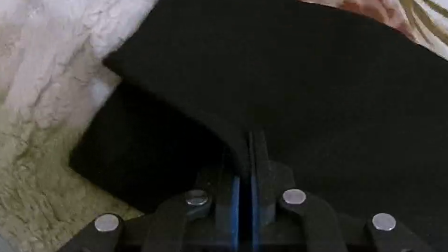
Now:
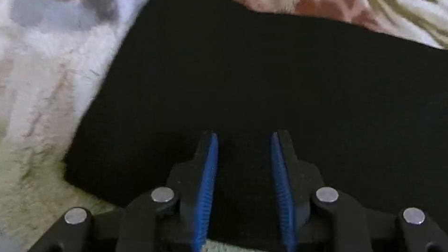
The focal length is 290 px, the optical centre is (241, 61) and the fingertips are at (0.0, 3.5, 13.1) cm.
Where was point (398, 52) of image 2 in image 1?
[435, 67]
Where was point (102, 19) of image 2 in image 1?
out of view
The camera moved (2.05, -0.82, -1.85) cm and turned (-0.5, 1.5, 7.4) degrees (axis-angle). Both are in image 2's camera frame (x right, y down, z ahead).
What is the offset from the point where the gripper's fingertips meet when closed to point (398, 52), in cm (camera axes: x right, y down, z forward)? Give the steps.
In image 1: (435, 67)
Lens distortion: too large to triangulate
Depth by eye ≈ 22.7 cm
Right of the camera ≈ 13.7 cm
Down from the camera ≈ -0.8 cm
Offset = (right, down, depth) - fingertips = (13.7, -0.8, 22.7) - (0.0, 3.5, 13.1) = (13.7, -4.3, 9.6) cm
If I closed now, would that point be between the fingertips? no
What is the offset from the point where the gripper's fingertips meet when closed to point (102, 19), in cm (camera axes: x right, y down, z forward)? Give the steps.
In image 1: out of view, so can't triangulate
Depth by eye ≈ 14.2 cm
Right of the camera ≈ -7.5 cm
Down from the camera ≈ -2.3 cm
Offset = (right, down, depth) - fingertips = (-7.5, -2.3, 14.2) - (0.0, 3.5, 13.1) = (-7.5, -5.8, 1.1) cm
If I closed now, would that point be between the fingertips? no
